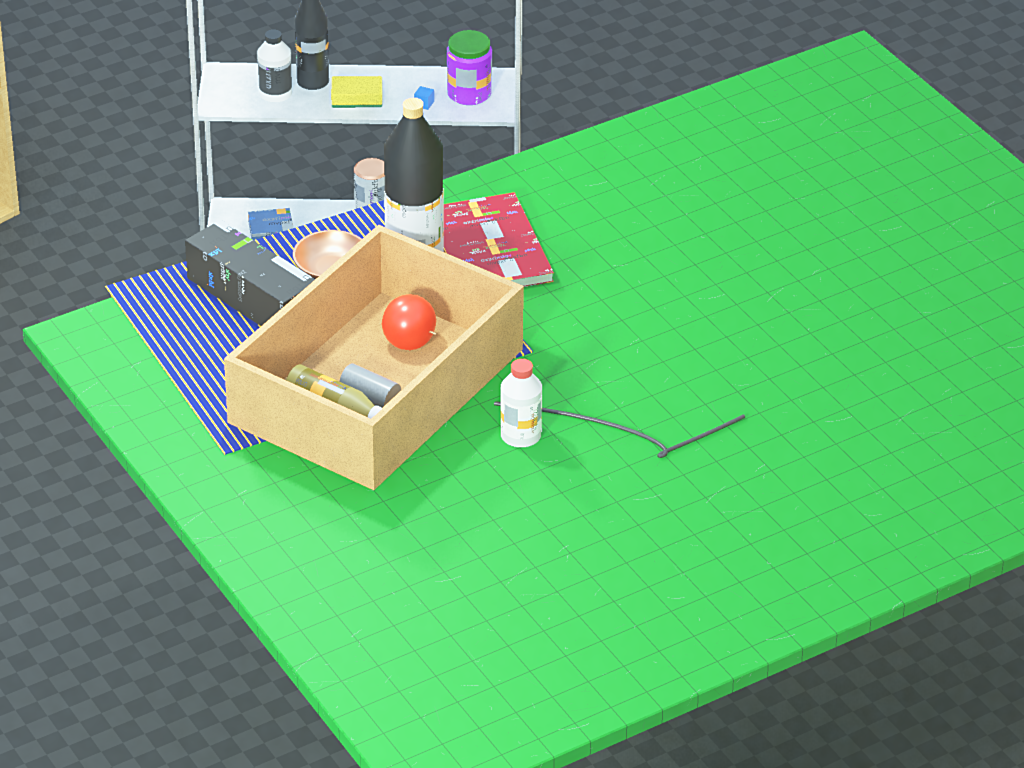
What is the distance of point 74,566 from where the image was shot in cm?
606.7

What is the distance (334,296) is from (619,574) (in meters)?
0.66

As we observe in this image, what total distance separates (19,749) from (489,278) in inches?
45.92

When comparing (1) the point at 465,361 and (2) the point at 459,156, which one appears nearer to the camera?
(1) the point at 465,361

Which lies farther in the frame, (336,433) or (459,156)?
(459,156)

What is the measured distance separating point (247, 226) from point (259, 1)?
0.77 metres

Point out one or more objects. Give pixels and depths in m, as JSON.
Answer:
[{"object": "bowl", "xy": [322, 250], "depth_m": 5.477}, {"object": "bottle", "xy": [521, 406], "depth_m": 5.096}]

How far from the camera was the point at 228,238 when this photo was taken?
5.39m

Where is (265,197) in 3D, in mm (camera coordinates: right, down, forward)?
(-473, -358, 6864)

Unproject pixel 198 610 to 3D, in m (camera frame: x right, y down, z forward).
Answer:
(-0.525, 0.379, 5.987)

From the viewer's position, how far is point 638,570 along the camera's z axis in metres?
4.95

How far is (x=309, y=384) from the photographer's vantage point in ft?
16.96

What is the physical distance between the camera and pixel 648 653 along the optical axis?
4.82 m

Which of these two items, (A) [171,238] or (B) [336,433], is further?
(A) [171,238]

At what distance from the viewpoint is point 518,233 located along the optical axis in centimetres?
549.7

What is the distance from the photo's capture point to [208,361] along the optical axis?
5.28 meters

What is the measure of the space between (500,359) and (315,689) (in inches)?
27.82

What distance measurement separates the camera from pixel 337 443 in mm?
5057
